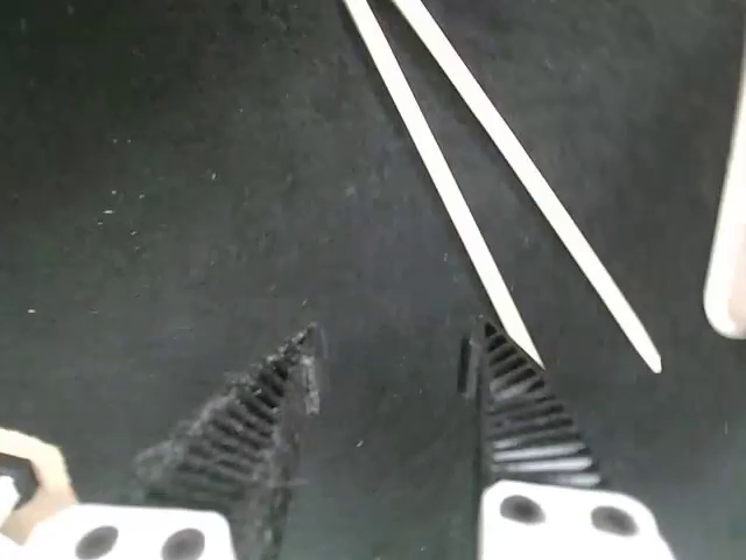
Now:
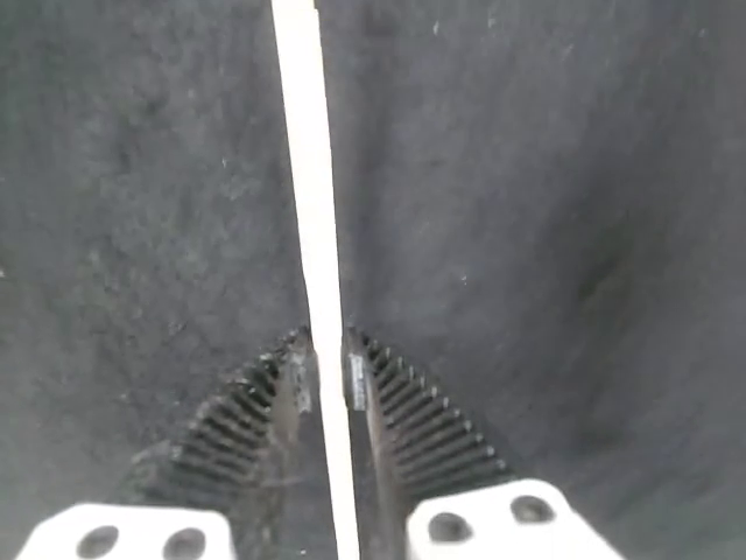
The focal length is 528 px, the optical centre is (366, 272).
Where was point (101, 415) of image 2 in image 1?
[246, 304]
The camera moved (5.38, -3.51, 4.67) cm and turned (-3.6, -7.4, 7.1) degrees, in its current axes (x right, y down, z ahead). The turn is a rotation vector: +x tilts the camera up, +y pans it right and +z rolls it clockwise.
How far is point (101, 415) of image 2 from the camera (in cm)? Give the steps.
Same point in image 1: (246, 304)
Lens distortion: small
Without the rotation = (246, 304) rotated by (3.6, 7.4, -7.1) degrees = (319, 281)
Parallax in x = 319 - 101 = 218 px
Pixels from centre = 319 - 366 = -47 px
Depth = (focal length * move right - pixels from centre * move ahead) / parallax = (528 * 5.38 - (-47) * 4.67) / 218 = (2840.64 - (-219.49)) / 218 = 3060.13 / 218 = 14.0 cm
